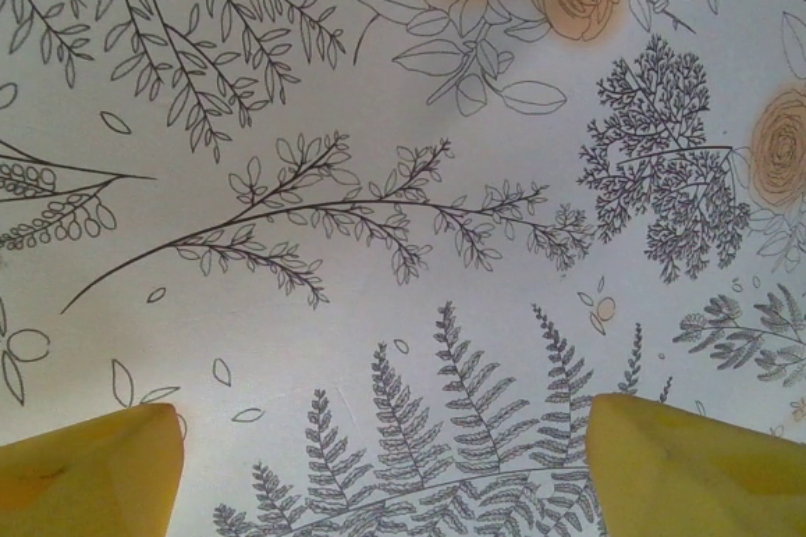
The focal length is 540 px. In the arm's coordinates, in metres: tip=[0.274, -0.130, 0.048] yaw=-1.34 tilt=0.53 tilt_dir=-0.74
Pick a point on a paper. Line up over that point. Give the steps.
Paper: pixel (196, 95)
Going straight down, the gripper lands at: (317, 357)
Gap right in the image ≈ -0.022 m
Gap up in the image ≈ 0.058 m
Image right, in the arm's axes = (cos(yaw), sin(yaw)) = (cos(-1.34), sin(-1.34)) = (0.229, -0.973)
Image up, in the arm's axes = (-sin(yaw), cos(yaw)) = (0.973, 0.229)
Move = gap right · image right + gap up · image up = -0.022 · (0.229, -0.973) + 0.058 · (0.973, 0.229) = (0.051, 0.035) m
New position = tip + move = (0.274, -0.130) + (0.051, 0.035) = (0.325, -0.095) m
Distance to move = √(0.051² + 0.035²) = 0.062 m
Lined up already (within 0.02 m)? 0.062 ≥ 0.02, so no
